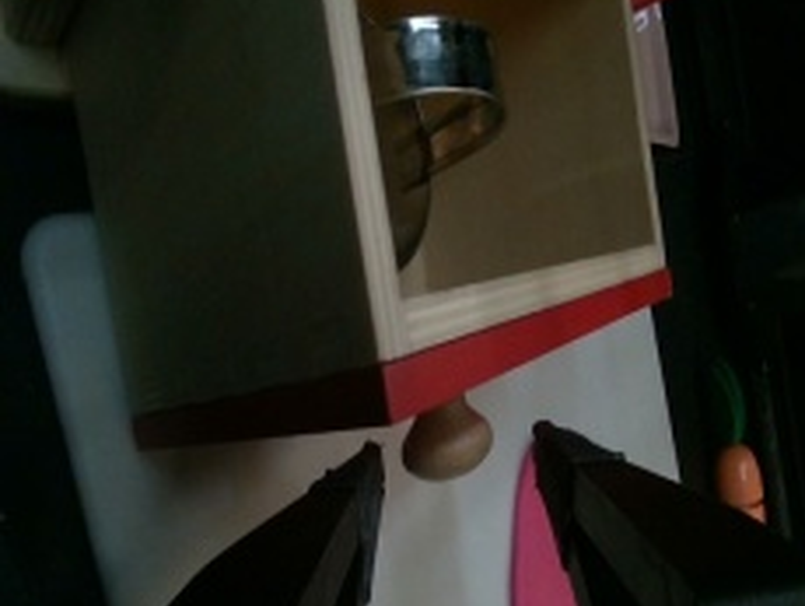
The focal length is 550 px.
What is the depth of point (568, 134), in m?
0.16
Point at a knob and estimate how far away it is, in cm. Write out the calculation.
Location: (446, 443)
Edge pixels: (402, 464), (487, 421)
Size in pixels = sqrt((487 - 402)^2 + (464 - 421)^2) = 95 px
Actual size ≈ 2.1 cm
Depth = focal length * actual size / size in pixels = 550 * 2.1 / 95 = 12.2 cm
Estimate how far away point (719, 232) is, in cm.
56.2
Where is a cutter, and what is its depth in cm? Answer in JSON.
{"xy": [439, 61], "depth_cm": 12.4}
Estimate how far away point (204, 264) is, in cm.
8.8
